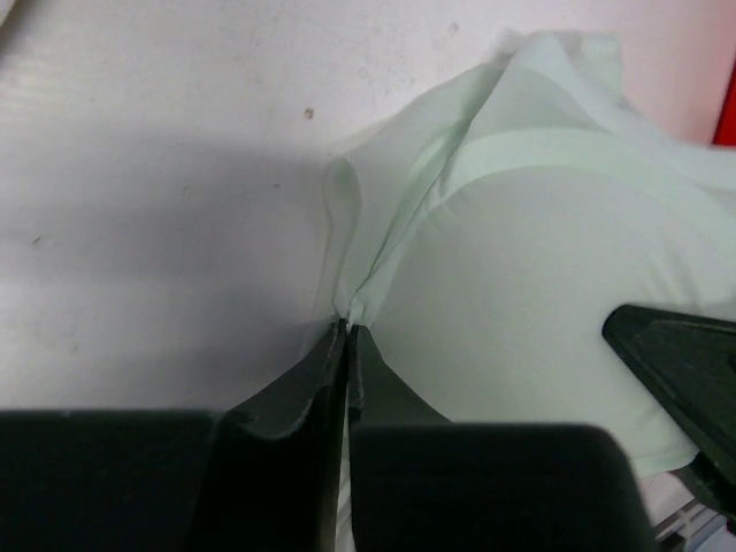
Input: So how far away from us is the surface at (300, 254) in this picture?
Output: around 14.0 cm
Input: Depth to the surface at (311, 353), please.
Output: around 11.4 cm
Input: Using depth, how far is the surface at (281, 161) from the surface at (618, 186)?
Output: around 12.4 cm
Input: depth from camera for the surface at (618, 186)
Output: around 16.7 cm
